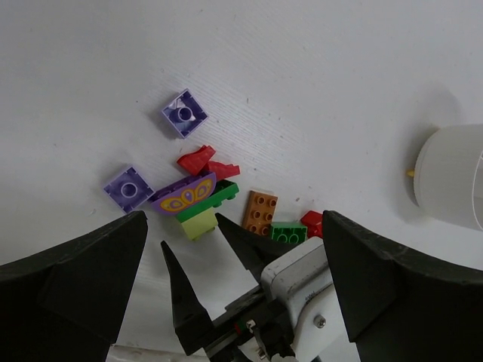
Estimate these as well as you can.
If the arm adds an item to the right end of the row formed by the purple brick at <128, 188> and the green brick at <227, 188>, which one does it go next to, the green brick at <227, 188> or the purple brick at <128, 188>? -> the green brick
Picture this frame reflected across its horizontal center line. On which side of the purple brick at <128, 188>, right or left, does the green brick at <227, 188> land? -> right
